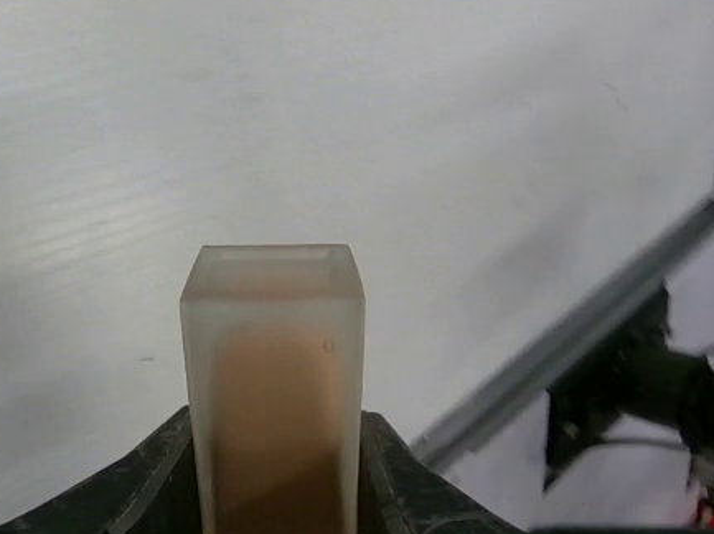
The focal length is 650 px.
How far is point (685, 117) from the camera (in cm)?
57.8
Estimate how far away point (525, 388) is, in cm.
44.5
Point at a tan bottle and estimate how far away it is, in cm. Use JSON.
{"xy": [274, 361], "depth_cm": 11.3}
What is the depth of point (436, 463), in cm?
39.1
